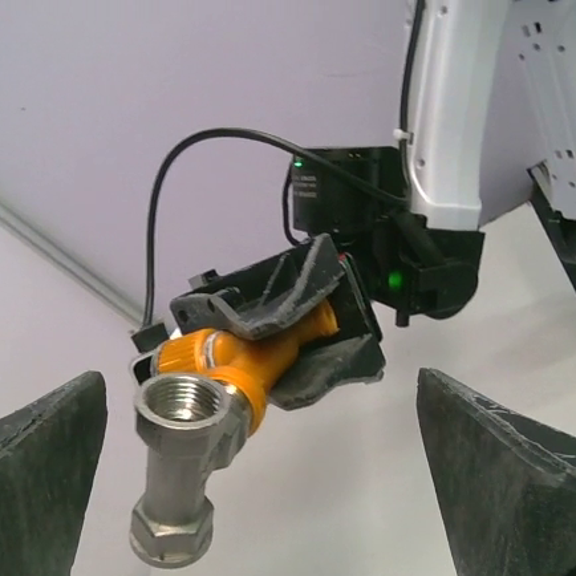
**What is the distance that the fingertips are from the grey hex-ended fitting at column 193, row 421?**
I estimate 24 mm.

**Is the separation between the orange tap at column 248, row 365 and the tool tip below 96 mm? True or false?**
true

